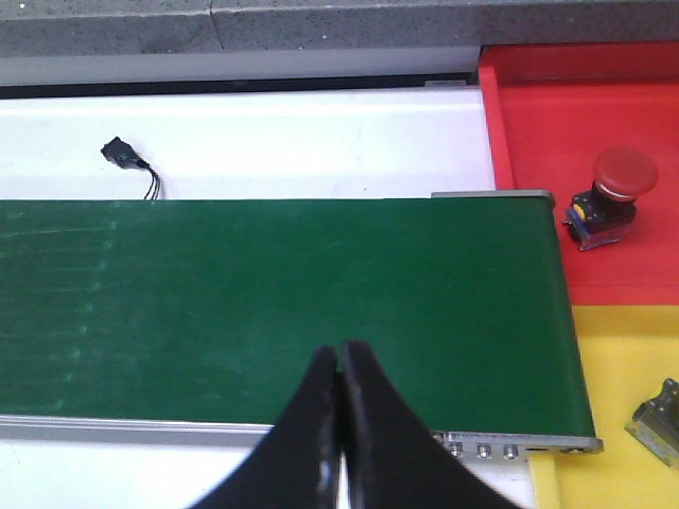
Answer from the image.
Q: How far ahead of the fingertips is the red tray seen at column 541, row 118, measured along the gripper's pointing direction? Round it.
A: 36 cm.
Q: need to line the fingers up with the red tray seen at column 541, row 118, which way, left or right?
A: Right.
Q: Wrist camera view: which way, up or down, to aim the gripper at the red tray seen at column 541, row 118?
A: Up.
